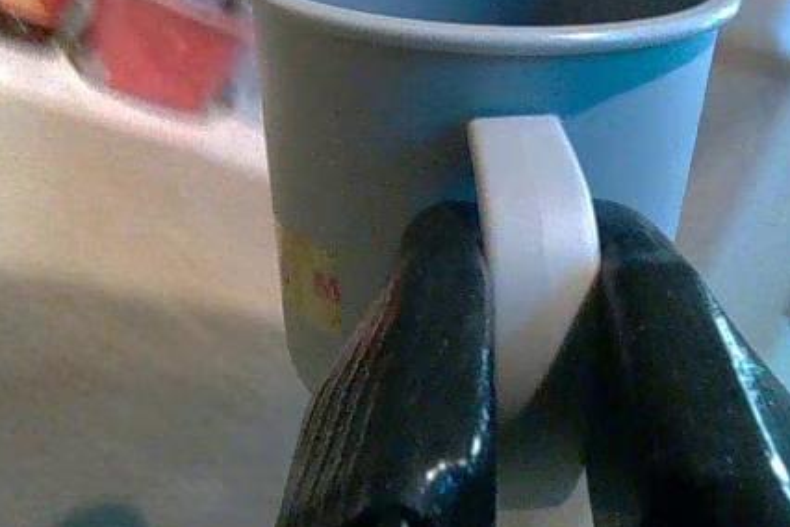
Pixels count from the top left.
Where is the small yellow label at (305, 260) relative to the white handle at (531, 190) in the image, left or right? Answer: left
Is the mug at (516, 73) to the left or right of the small yellow label at (305, 260) in the image? Answer: right
To drag the small yellow label at (305, 260) across to the mug at (516, 73), does it go up or down in the image? Answer: up
Does the white handle at (531, 190) stay within the width that fits between gripper fingers opened to 2.5 centimeters? Return a boolean. Answer: true
Tell me whether the mug at (516, 73) needs to go down or up in the image to reach the white handle at (531, 190). Answer: down
The small yellow label at (305, 260) doesn't move, so does the white handle at (531, 190) have to travel farther from the camera or closer to the camera to get to it? Answer: farther
